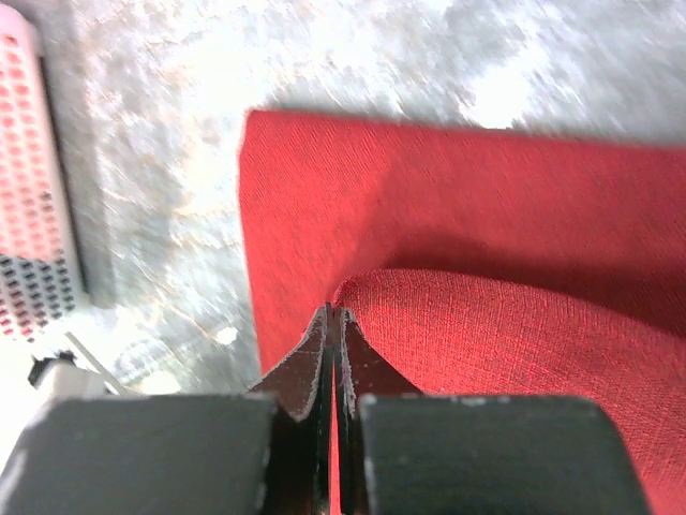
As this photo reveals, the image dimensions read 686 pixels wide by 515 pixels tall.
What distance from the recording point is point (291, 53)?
0.178 meters

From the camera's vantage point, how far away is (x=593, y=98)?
0.396ft

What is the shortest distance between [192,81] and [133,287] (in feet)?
0.660

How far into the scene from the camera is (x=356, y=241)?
0.170 meters

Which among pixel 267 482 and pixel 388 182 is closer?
pixel 267 482

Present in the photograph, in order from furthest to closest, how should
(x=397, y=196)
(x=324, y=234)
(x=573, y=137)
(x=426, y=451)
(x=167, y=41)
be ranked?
1. (x=167, y=41)
2. (x=324, y=234)
3. (x=397, y=196)
4. (x=573, y=137)
5. (x=426, y=451)

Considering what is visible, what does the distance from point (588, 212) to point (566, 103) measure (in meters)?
0.034

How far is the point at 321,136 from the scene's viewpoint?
0.168 metres

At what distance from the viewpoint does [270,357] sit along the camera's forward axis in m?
0.219

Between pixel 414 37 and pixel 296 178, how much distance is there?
70mm

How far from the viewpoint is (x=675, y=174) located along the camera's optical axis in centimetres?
11.1

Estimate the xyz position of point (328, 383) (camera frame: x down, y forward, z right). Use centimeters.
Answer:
(2.5, 8.5, -0.3)

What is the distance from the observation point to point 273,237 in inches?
7.56

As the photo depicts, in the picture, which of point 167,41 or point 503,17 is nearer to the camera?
point 503,17

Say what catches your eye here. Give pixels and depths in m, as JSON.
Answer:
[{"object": "napkin", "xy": [482, 215], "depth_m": 0.141}]

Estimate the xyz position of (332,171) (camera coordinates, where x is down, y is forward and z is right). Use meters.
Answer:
(-0.035, 0.168, -0.003)

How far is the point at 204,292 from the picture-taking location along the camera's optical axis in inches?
11.28

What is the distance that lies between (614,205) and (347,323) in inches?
3.33
